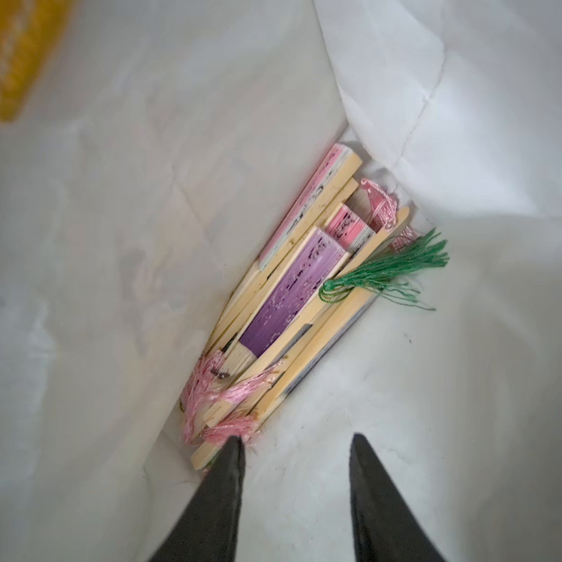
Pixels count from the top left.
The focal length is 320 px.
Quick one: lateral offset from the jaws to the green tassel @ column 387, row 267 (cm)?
6.1 centimeters to the right.
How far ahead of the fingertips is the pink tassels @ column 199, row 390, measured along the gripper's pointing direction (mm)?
140 millimeters.
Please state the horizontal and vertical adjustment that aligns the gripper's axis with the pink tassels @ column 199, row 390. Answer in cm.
9.0 centimeters to the left, 11.6 centimeters down.
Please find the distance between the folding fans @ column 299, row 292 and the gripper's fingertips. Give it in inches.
5.7 inches.
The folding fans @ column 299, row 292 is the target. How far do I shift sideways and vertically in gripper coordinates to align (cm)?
0.2 centimeters to the left, 2.6 centimeters down.
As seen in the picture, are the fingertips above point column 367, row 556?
Yes.
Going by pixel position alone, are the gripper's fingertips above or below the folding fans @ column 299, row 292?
Below.
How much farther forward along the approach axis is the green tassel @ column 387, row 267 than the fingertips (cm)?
14.4 centimeters.
